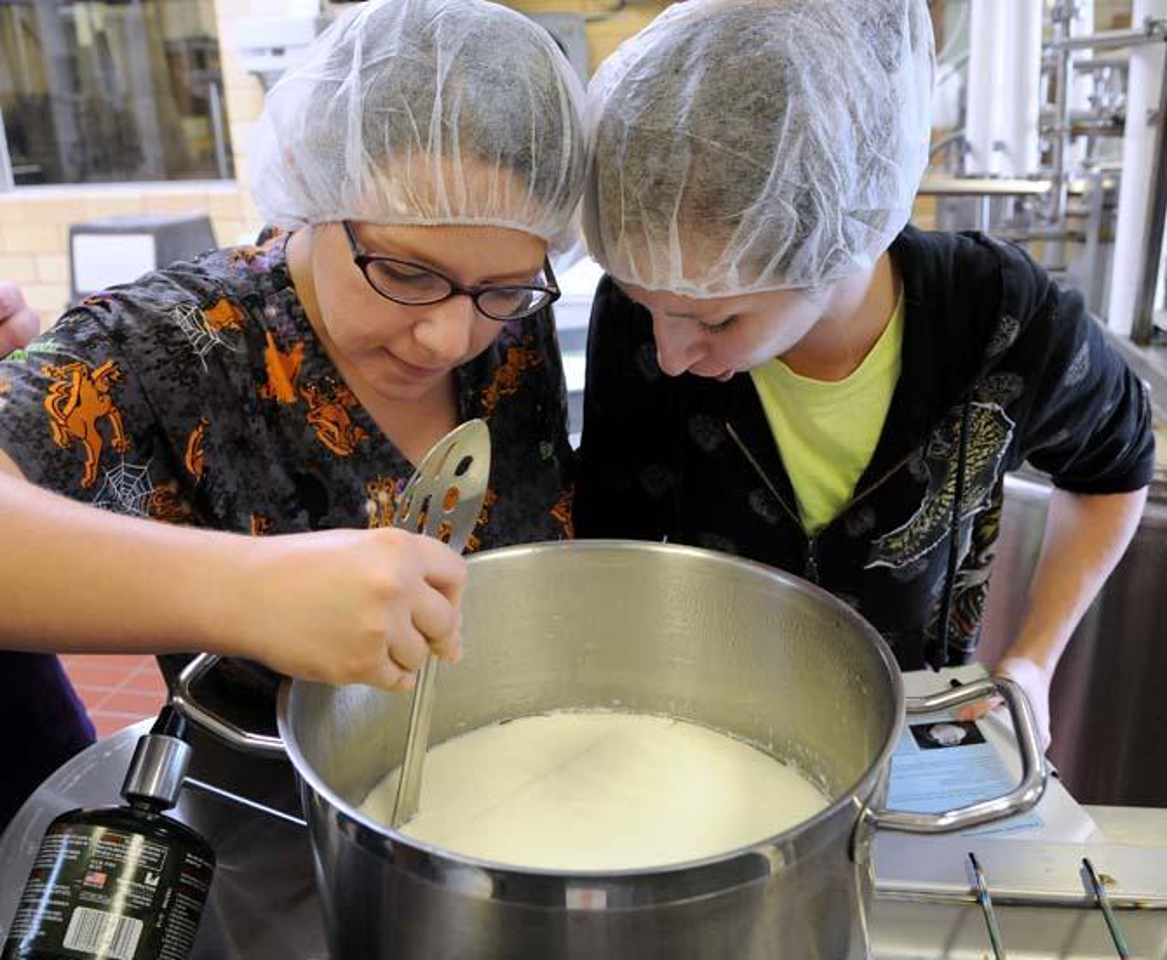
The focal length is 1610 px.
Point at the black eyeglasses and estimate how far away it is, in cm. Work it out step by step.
Location: (445, 288)
Opposite edges: (352, 260), (549, 305)
Apparent span = √((549 − 352)² + (305 − 260)²) = 202 px
Physical span ≈ 12.8 cm
Distance from the camera = focal length × physical span / apparent span = 1610 × 12.8 / 202 = 102.0 cm
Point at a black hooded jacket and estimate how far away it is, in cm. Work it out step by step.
Location: (925, 452)
Opposite edges: (580, 488), (1145, 405)
Apparent span = √((1145 − 580)² + (488 − 405)²) = 571 px
Physical span ≈ 43.6 cm
Distance from the camera = focal length × physical span / apparent span = 1610 × 43.6 / 571 = 122.9 cm
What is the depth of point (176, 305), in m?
1.069
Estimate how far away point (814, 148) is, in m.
0.990
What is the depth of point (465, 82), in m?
0.976
